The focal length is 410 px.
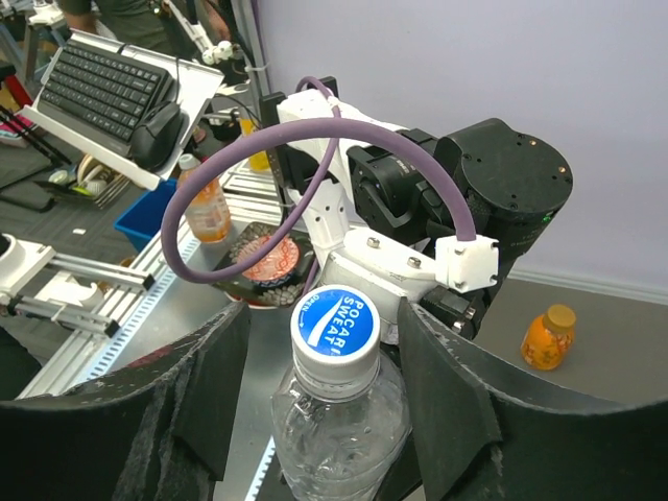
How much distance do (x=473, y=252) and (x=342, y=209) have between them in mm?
408

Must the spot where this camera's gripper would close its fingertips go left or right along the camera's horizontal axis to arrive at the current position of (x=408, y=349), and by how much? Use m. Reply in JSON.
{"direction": "right", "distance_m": 0.028}

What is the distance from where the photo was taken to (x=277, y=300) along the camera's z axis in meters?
0.762

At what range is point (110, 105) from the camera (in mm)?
639

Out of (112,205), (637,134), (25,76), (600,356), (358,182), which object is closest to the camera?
(358,182)

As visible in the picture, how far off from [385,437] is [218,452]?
75 millimetres

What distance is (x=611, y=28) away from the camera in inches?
20.82

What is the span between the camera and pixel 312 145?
0.413m

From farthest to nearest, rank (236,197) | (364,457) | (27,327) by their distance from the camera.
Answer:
(27,327)
(236,197)
(364,457)

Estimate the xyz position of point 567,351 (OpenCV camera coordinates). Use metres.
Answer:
(0.361, 0.150, 0.627)

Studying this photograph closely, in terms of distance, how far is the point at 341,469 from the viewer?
16.0 centimetres

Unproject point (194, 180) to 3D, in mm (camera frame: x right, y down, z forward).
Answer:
(-54, -29, 160)

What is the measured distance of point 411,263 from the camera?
165mm

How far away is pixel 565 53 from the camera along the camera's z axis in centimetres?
56.4

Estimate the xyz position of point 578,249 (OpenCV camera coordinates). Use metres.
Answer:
(0.478, -0.008, 0.791)

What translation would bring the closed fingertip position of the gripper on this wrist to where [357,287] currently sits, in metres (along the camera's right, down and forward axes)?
(0.013, -0.007, 0.013)

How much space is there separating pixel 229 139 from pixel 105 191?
1.436 metres

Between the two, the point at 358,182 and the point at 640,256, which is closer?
the point at 358,182

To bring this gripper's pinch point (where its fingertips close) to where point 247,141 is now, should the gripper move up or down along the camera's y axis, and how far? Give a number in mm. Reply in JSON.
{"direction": "up", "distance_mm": 62}

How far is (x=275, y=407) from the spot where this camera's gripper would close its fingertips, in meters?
0.052

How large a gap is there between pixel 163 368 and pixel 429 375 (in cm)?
6.4

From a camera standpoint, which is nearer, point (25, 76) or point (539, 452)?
point (539, 452)

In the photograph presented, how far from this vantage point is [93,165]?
7.694 feet

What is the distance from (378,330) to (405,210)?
17.1 cm

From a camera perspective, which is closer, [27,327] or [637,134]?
[637,134]

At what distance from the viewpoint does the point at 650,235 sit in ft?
2.356

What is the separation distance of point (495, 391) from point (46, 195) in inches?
117.73
